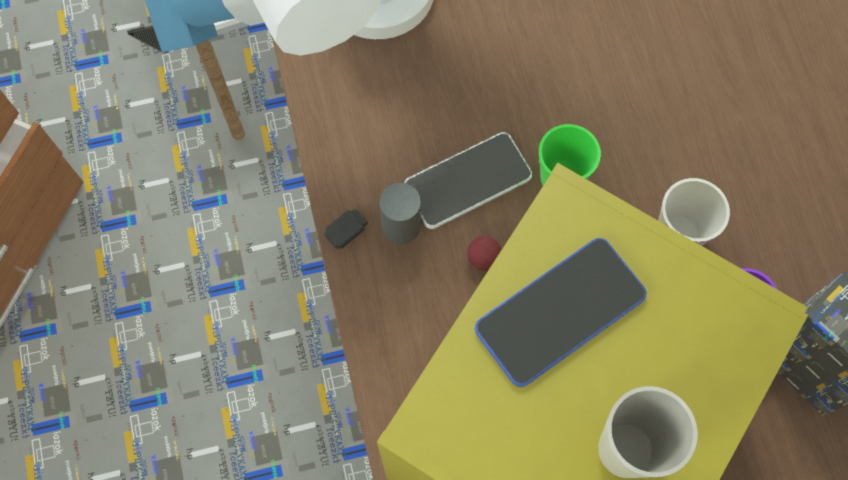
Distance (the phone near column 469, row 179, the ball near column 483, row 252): 0.1 metres
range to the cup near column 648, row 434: 0.9 metres
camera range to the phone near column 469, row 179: 1.2 metres
